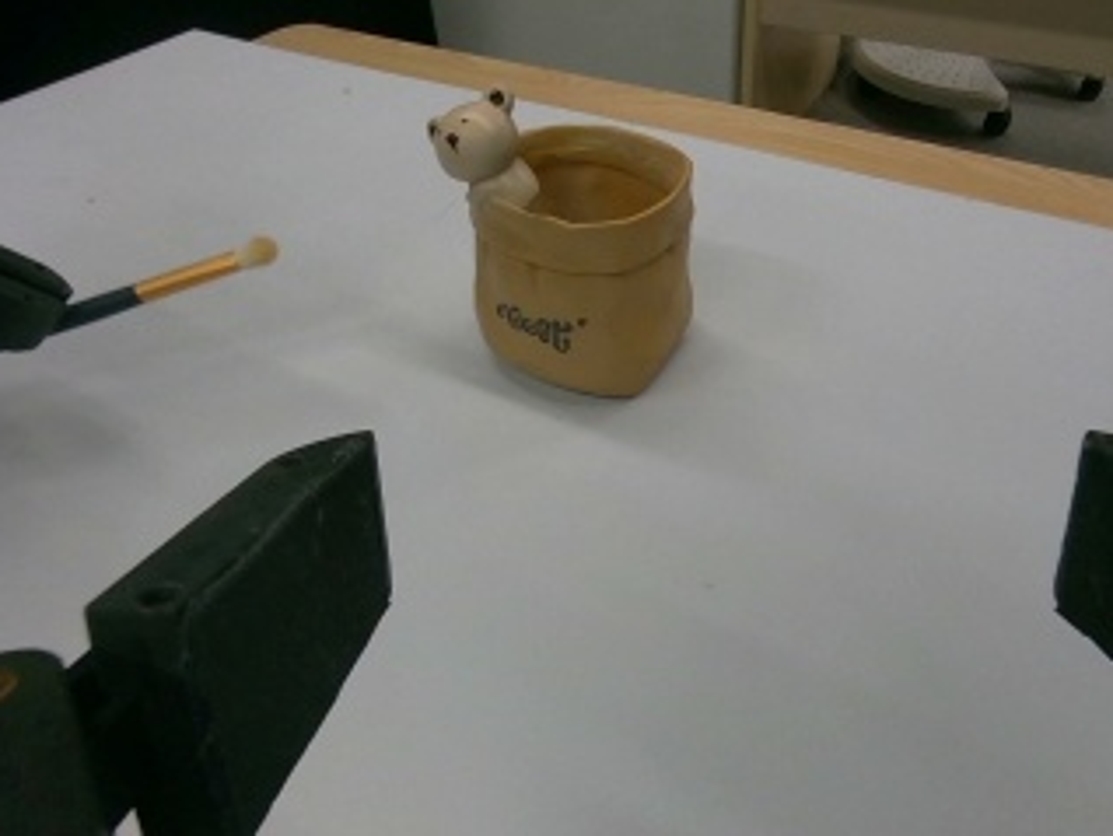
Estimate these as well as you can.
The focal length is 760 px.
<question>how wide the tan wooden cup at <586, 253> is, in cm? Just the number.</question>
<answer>7.4</answer>
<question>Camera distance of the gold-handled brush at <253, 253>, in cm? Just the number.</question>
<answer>27.9</answer>
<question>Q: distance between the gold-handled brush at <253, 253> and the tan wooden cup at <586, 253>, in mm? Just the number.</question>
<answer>131</answer>
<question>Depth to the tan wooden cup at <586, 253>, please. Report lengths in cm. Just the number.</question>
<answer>24.2</answer>
